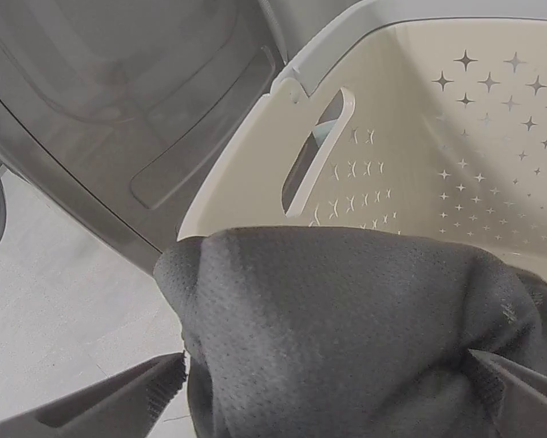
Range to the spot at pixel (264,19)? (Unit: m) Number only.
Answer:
0.421
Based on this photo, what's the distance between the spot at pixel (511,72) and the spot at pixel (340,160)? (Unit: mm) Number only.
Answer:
150
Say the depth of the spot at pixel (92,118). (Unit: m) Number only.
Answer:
0.269
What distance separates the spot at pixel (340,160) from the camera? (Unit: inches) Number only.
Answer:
8.0
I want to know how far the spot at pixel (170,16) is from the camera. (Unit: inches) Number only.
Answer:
12.0
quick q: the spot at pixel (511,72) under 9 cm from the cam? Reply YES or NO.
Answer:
NO
